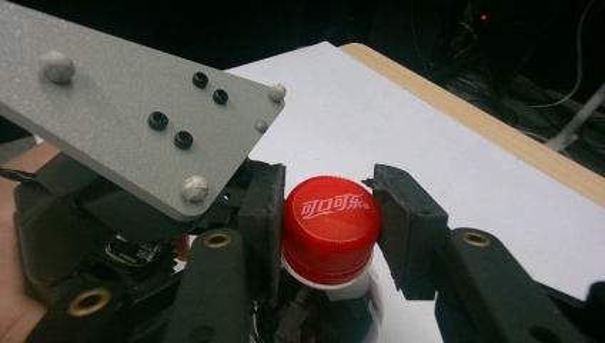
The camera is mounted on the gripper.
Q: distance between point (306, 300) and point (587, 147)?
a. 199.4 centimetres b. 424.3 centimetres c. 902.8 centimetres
a.
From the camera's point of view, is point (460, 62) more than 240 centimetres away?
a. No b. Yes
a.
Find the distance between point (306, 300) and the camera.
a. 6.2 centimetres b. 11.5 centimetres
b.
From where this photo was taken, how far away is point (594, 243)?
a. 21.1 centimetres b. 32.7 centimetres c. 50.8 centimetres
b.
